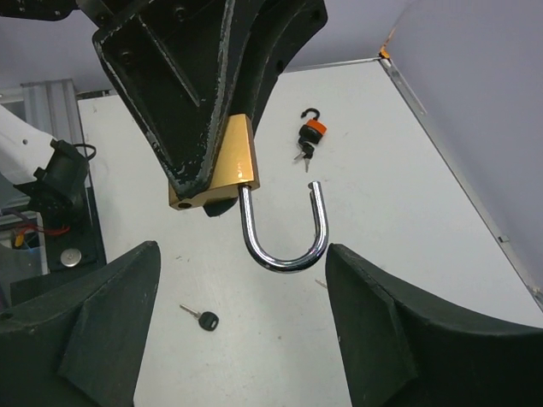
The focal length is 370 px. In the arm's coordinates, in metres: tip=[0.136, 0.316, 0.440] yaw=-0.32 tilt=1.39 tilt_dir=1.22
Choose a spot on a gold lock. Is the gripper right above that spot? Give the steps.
Gold lock: at (235, 168)
Spot straight below the gripper: (242, 250)
Offset right in the image ~ -0.006 m
Offset up in the image ~ 0.023 m
Image right, in the arm's axes = (cos(yaw), sin(yaw)) = (cos(-0.32), sin(-0.32)) = (0.949, -0.315)
Image up, in the arm's axes = (-sin(yaw), cos(yaw)) = (0.315, 0.949)
Move = offset right * image right + offset up * image up = -0.006 * (0.949, -0.315) + 0.023 * (0.315, 0.949) = (0.002, 0.024) m
Goal = tip + move = (0.136, 0.316) + (0.002, 0.024) = (0.138, 0.340) m
Distance to move = sqrt(0.002**2 + 0.024**2) = 0.024 m
Lined up (within 0.02 m)? 0.024 >= 0.02, so no
